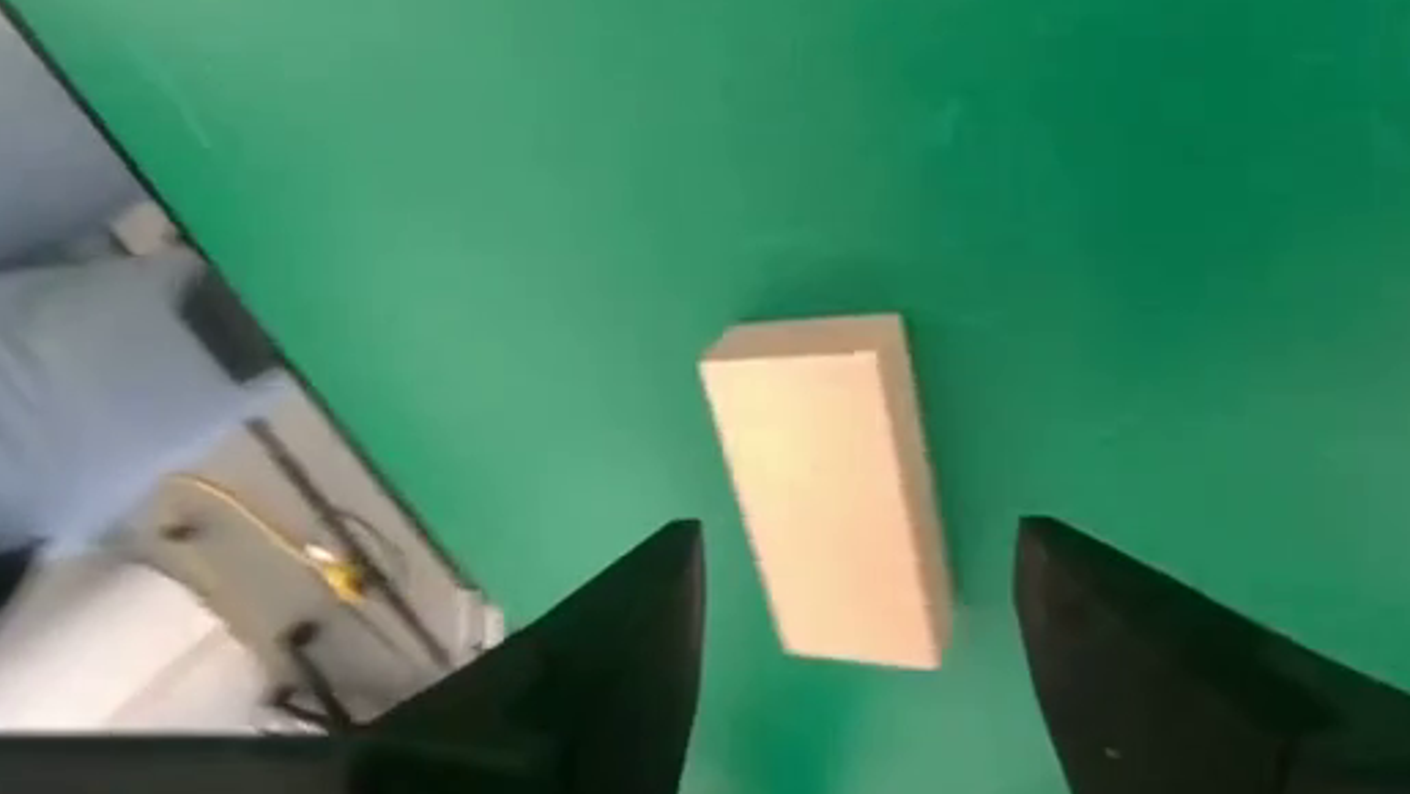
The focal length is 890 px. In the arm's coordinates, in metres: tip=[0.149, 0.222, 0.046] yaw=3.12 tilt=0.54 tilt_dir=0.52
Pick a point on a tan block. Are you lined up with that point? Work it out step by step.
Tan block: pixel (828, 485)
Where the gripper would land: (962, 372)
Offset right in the picture ≈ -0.016 m
Offset up in the picture ≈ -0.019 m
Picture right, in the arm's axes = (cos(yaw), sin(yaw)) = (cos(3.12), sin(3.12)) = (-1.000, 0.022)
Picture up, in the arm's axes = (-sin(yaw), cos(yaw)) = (-0.022, -1.000)
Move = offset right * picture right + offset up * picture up = -0.016 * (-1.000, 0.022) + (-0.019) * (-0.022, -1.000) = (0.016, 0.019) m
Goal = tip + move = (0.149, 0.222) + (0.016, 0.019) = (0.165, 0.241) m
Distance to move = sqrt(0.016^2 + 0.019^2) = 0.025 m
Lined up (within 0.02 m)? 0.025 >= 0.02, so no
